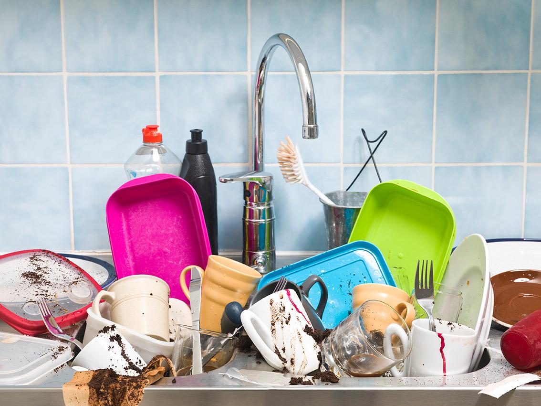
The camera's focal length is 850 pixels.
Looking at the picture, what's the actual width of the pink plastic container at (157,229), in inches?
Approx. 6.1 in
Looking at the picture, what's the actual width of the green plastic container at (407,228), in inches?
Approx. 5.0 in
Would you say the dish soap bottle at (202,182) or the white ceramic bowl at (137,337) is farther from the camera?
The dish soap bottle
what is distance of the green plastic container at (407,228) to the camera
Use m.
Approx. 1.334 m
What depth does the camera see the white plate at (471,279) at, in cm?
Approx. 119.0 cm
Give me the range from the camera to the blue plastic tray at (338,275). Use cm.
Approx. 127.0 cm
